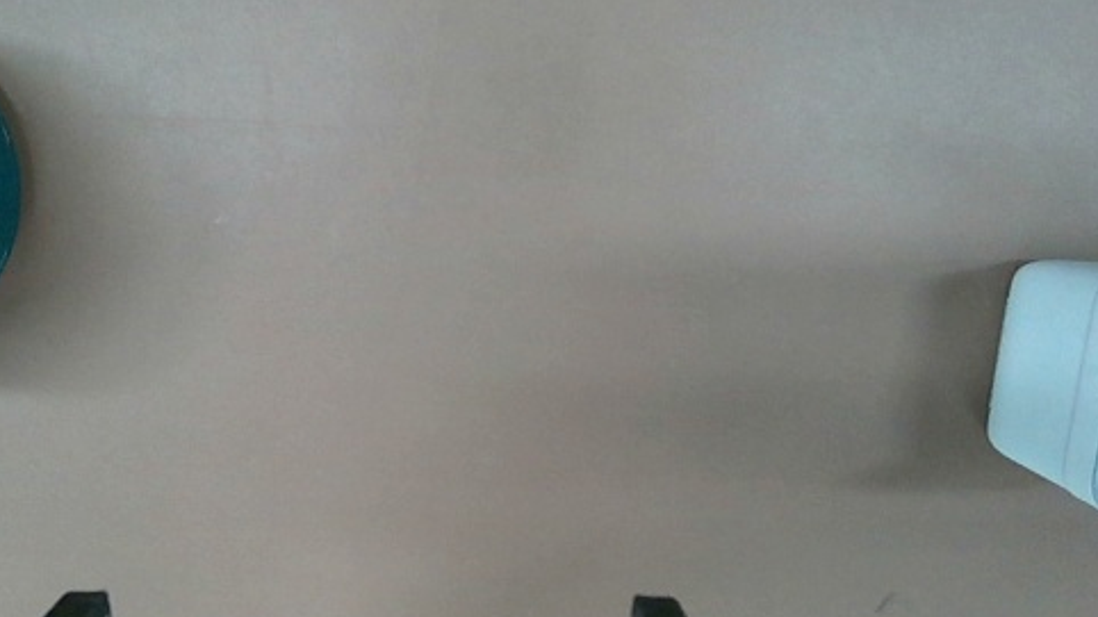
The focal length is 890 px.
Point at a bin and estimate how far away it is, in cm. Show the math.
Location: (1055, 374)
Edge pixels: (1067, 262), (1067, 490)
Size in pixels = 490 - 262 = 228 px
Physical size ≈ 14.6 cm
Depth = focal length × physical size / size in pixels = 890 × 14.6 / 228 = 57.0 cm
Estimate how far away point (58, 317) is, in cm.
63.7
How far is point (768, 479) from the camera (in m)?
0.65
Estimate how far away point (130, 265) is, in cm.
62.9
